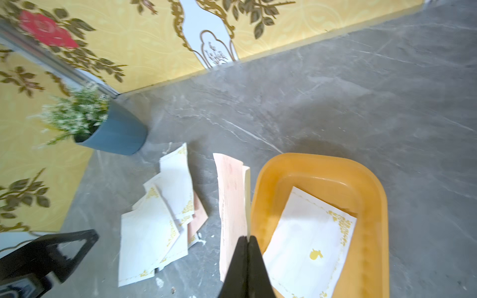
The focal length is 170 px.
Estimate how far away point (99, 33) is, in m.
0.479
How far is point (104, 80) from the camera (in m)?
0.630
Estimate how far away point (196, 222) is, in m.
0.339
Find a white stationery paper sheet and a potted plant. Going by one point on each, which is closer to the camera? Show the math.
White stationery paper sheet: at (305, 253), depth ≈ 25.4 cm
Potted plant: at (90, 118), depth ≈ 38.5 cm
Comparison: 25.4 < 38.5
Answer: white stationery paper sheet
